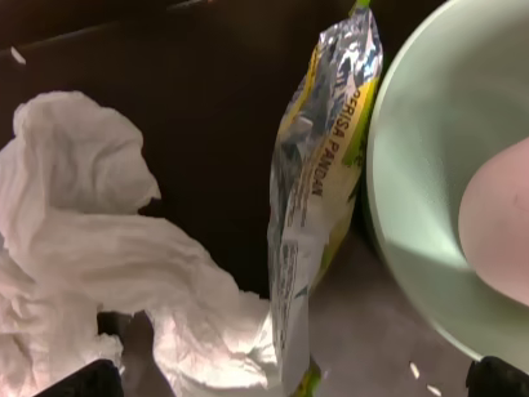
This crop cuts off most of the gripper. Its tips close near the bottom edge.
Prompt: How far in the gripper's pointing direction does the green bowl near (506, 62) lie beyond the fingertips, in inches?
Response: 3.7 inches.

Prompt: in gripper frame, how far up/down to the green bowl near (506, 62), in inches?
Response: 2.4 inches up.

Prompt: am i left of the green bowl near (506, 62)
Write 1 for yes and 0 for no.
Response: 1

